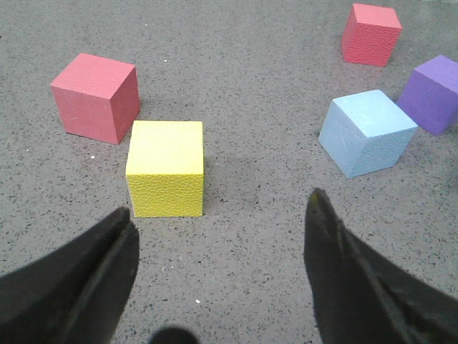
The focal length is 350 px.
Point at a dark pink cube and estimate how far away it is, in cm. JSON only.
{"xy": [96, 89], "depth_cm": 33.2}
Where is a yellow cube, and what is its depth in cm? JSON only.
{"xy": [164, 168], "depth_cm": 27.4}
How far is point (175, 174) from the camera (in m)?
0.272
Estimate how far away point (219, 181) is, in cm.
34.6
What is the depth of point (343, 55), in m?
0.521
